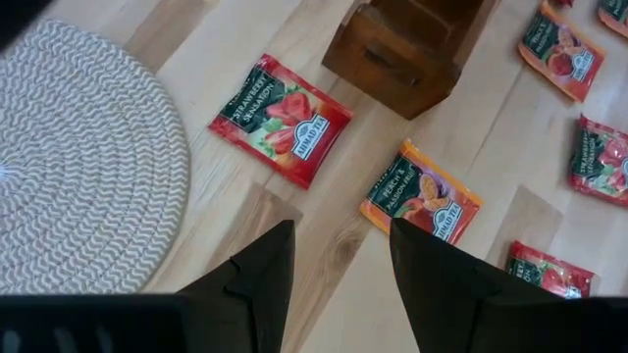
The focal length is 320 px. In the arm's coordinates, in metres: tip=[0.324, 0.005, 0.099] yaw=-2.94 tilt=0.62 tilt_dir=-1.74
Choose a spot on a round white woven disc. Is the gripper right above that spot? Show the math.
Round white woven disc: at (79, 156)
Spot straight below the gripper: (294, 243)
Error right in the image ≈ -0.126 m
Error up in the image ≈ 0.049 m
Image right, in the arm's axes = (cos(yaw), sin(yaw)) = (cos(-2.94), sin(-2.94)) = (-0.980, -0.200)
Image up, in the arm's axes = (-sin(yaw), cos(yaw)) = (0.200, -0.980)
Move = error right × image right + error up × image up = -0.126 × (-0.980, -0.200) + 0.049 × (0.200, -0.980) = (0.133, -0.023) m
New position = tip + move = (0.324, 0.005) + (0.133, -0.023) = (0.457, -0.018) m
Distance to move = √(0.133² + (-0.023)²) = 0.135 m
Lined up (within 0.02 m)? 0.135 ≥ 0.02, so no
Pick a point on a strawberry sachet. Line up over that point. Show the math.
Strawberry sachet: at (280, 117)
Spot straight below the gripper: (294, 243)
Error right in the image ≈ -0.012 m
Error up in the image ≈ 0.082 m
Image right, in the arm's axes = (cos(yaw), sin(yaw)) = (cos(-2.94), sin(-2.94)) = (-0.980, -0.200)
Image up, in the arm's axes = (-sin(yaw), cos(yaw)) = (0.200, -0.980)
Move = error right × image right + error up × image up = -0.012 × (-0.980, -0.200) + 0.082 × (0.200, -0.980) = (0.028, -0.078) m
New position = tip + move = (0.324, 0.005) + (0.028, -0.078) = (0.352, -0.073) m
Distance to move = √(0.028² + (-0.078)²) = 0.083 m
Lined up before moving (within 0.02 m)? 0.083 ≥ 0.02, so no
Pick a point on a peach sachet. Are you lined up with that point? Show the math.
Peach sachet: at (422, 196)
Spot straight below the gripper: (294, 243)
Error right in the image ≈ 0.090 m
Error up in the image ≈ 0.033 m
Image right, in the arm's axes = (cos(yaw), sin(yaw)) = (cos(-2.94), sin(-2.94)) = (-0.980, -0.200)
Image up, in the arm's axes = (-sin(yaw), cos(yaw)) = (0.200, -0.980)
Move = error right × image right + error up × image up = 0.090 × (-0.980, -0.200) + 0.033 × (0.200, -0.980) = (-0.082, -0.050) m
New position = tip + move = (0.324, 0.005) + (-0.082, -0.050) = (0.242, -0.045) m
Distance to move = √((-0.082)² + (-0.050)²) = 0.096 m
Lined up (within 0.02 m)? 0.096 ≥ 0.02, so no
